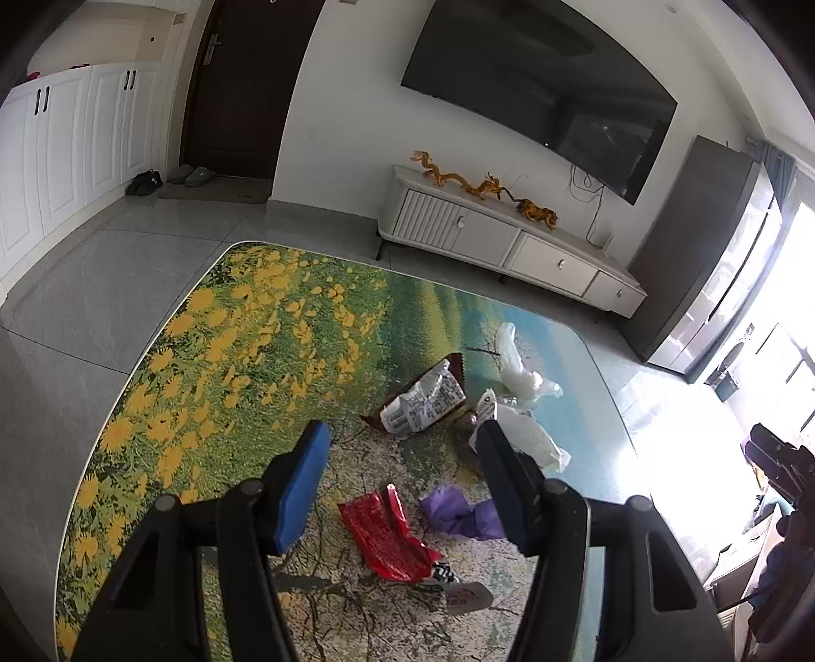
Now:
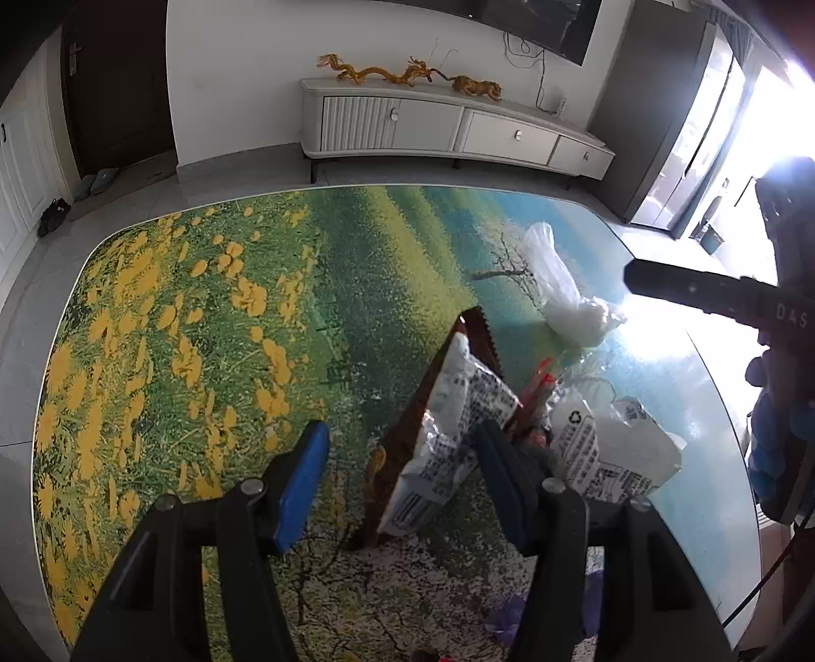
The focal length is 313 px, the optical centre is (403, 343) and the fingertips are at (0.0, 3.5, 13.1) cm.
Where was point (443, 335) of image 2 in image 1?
[438, 360]
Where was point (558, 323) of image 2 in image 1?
[507, 381]
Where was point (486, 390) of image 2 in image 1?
[449, 385]
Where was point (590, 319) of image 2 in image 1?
[526, 382]
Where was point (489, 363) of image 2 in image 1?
[457, 378]
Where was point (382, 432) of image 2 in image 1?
[395, 395]
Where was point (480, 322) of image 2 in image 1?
[459, 360]
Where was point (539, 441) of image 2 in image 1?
[471, 417]
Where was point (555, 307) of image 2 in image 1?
[507, 371]
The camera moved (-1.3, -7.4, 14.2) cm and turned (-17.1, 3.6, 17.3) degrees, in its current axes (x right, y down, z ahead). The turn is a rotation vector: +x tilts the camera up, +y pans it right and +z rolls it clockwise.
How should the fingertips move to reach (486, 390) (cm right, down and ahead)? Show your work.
In image 1: (449, 385)
Lens distortion: small
With the camera's turn undone = (449, 385) rotated by (17.1, -3.6, -17.3) degrees = (426, 280)
Parallax in y = 280 - 390 = -110 px
Pixels from centre = 280 - 343 = -63 px
Depth = (focal length × move down - pixels from centre × move ahead) / parallax = (313 × (-7.4) - (-63) × 14.2) / (-110) = (-2316.2 - (-894.6)) / (-110) = -1421.6 / (-110) = 12.9 cm
Right of the camera = (x - centre x) × depth / focal length = (486 - 403) × 12.9 / 313 = 3.4 cm
Down from the camera = (y - centre y) × depth / focal length = (390 - 343) × 12.9 / 313 = 1.9 cm
Offset = (right, down, depth) - fingertips = (3.4, 1.9, 12.9) - (0.0, 3.5, 13.1) = (3.4, -1.6, -0.2) cm
Between the fingers? maybe
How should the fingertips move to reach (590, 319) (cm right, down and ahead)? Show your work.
In image 1: (526, 382)
Lens distortion: too large to triangulate
Depth by eye ≈ 16.8 cm
Right of the camera ≈ 11.5 cm
Down from the camera ≈ -1.5 cm
Offset = (right, down, depth) - fingertips = (11.5, -1.5, 16.8) - (0.0, 3.5, 13.1) = (11.5, -5.0, 3.7) cm
Between the fingers? no
